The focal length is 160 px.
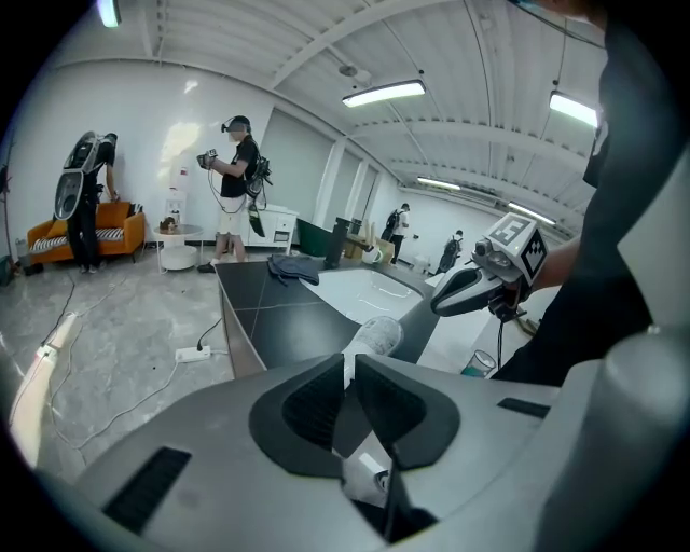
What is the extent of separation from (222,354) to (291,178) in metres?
3.102

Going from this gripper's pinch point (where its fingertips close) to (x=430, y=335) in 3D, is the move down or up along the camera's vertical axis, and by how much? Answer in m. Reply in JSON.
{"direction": "down", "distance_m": 0.085}

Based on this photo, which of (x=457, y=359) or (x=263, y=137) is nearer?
(x=457, y=359)

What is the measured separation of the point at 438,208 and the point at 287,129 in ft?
13.656

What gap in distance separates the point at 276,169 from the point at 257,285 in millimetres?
3100

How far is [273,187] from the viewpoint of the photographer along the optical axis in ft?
8.587

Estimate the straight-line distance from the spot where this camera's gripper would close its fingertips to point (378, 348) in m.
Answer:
0.102

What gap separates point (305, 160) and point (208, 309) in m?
3.109

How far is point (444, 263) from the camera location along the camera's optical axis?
344.8 centimetres

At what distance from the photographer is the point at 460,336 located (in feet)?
4.585

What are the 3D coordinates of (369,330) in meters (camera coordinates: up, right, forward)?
(-0.079, 0.031, 0.229)

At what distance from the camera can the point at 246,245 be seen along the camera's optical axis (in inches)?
91.26

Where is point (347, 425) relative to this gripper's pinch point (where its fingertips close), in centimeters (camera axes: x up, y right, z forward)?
(-10.3, -0.8, 2.5)

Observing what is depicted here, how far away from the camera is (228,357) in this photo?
832 mm

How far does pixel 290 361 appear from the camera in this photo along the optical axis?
193mm

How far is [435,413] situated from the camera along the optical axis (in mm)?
47

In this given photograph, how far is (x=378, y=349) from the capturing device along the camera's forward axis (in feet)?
0.643

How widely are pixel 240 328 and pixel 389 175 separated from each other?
17.562 feet

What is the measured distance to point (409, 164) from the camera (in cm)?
360.1

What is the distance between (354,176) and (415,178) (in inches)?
77.69

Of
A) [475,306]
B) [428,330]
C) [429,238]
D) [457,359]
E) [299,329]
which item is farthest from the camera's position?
[429,238]

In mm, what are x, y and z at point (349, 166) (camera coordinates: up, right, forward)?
(2697, 49, 3551)

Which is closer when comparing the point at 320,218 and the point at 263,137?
the point at 263,137

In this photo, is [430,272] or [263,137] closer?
[263,137]

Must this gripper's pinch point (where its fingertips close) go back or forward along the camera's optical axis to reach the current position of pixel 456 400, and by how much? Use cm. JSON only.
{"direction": "back", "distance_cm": 6.0}

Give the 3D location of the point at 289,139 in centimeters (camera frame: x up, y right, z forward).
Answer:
(248.7, -106.1, 234.6)

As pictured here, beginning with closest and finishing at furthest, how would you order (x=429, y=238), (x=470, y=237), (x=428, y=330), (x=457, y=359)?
(x=428, y=330), (x=457, y=359), (x=470, y=237), (x=429, y=238)
